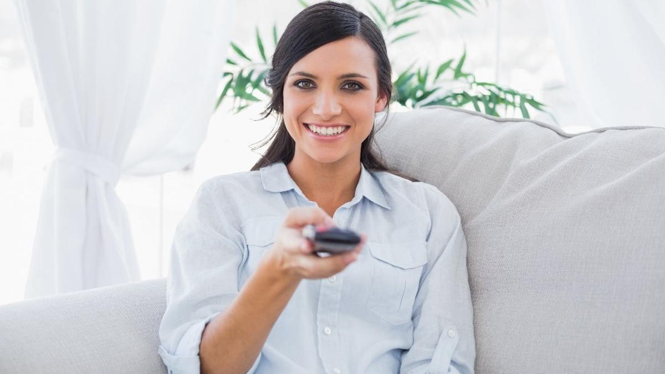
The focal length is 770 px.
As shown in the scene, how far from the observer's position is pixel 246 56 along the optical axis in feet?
8.29

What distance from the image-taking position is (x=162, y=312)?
142 centimetres

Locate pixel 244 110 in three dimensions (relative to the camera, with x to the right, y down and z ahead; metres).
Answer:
(-0.36, -0.31, 3.11)

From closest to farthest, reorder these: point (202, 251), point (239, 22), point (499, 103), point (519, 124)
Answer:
point (202, 251) → point (519, 124) → point (499, 103) → point (239, 22)

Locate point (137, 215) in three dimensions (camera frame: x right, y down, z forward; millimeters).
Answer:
(-769, 113, 3021)

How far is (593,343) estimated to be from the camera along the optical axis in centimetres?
127

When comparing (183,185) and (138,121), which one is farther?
(183,185)

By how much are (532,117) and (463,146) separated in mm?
1405

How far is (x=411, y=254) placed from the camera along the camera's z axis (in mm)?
1486

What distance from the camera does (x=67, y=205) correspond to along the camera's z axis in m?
2.01

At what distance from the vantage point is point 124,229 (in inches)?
84.2

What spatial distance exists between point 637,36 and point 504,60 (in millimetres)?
777

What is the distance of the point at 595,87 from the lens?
2.25 meters

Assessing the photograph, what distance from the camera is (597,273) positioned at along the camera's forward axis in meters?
1.31

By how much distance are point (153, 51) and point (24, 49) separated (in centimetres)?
37

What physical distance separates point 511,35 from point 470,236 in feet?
5.02

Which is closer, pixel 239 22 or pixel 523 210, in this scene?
pixel 523 210

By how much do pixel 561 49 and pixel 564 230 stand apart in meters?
1.08

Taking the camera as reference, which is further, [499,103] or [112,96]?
[499,103]

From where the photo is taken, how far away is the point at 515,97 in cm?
274

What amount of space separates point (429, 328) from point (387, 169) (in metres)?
0.39

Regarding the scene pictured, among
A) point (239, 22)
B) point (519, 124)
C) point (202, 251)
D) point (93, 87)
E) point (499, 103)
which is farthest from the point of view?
point (239, 22)

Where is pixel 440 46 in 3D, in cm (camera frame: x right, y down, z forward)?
(42, -54, 295)
